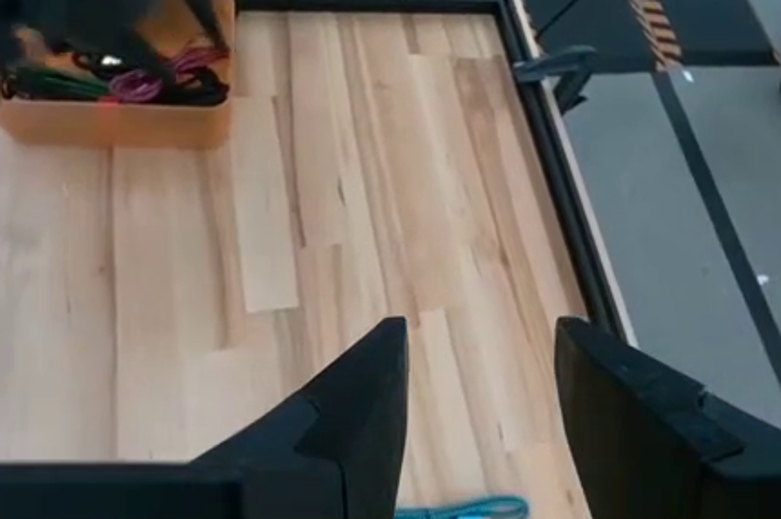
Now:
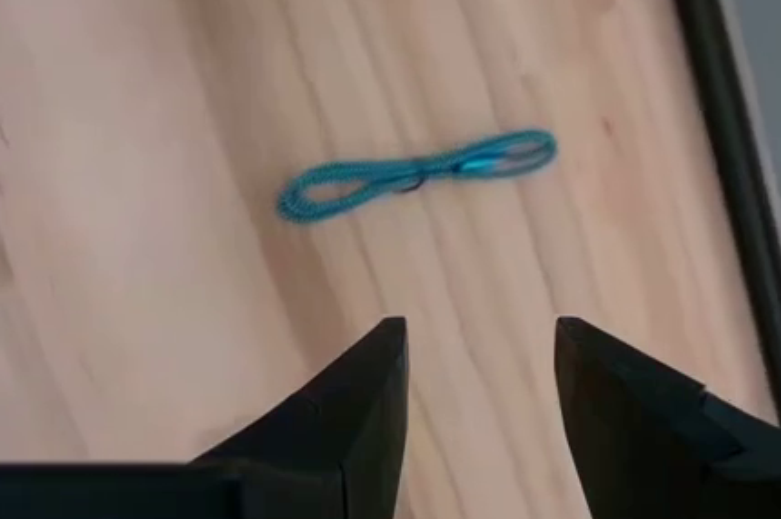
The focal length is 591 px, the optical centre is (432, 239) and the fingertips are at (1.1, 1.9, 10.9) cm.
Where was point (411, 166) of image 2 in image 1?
[420, 515]
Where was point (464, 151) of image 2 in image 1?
[460, 507]
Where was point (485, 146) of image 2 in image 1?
[476, 505]
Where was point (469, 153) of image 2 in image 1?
[464, 509]
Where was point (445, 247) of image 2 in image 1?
out of view
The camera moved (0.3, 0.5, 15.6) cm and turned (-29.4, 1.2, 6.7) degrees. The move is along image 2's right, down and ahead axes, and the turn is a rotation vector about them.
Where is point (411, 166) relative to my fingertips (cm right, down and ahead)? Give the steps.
In image 1: (420, 515)
Lens distortion: small, but the shift is too small to rely on once the turn is undone
Estimated depth ≈ 31.5 cm
Right of the camera = (x - centre x) * depth / focal length = (411 - 432) * 31.5 / 591 = -1.1 cm
Down from the camera = (y - centre y) * depth / focal length = (166 - 239) * 31.5 / 591 = -3.9 cm
From the fingertips = (right, down, depth) - fingertips = (-1.1, -3.9, 31.5) - (1.1, 1.9, 10.9) = (-2.2, -5.8, 20.6) cm
Would the fingertips close on that exact spot? no
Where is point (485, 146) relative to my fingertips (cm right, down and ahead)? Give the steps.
In image 1: (476, 505)
Lens distortion: small, but the shift is too small to rely on once the turn is undone
Estimated depth ≈ 32.5 cm
Right of the camera = (x - centre x) * depth / focal length = (485 - 432) * 32.5 / 591 = 2.9 cm
Down from the camera = (y - centre y) * depth / focal length = (146 - 239) * 32.5 / 591 = -5.1 cm
From the fingertips = (right, down, depth) - fingertips = (2.9, -5.1, 32.5) - (1.1, 1.9, 10.9) = (1.8, -7.0, 21.6) cm
Would the fingertips close on that exact spot? no
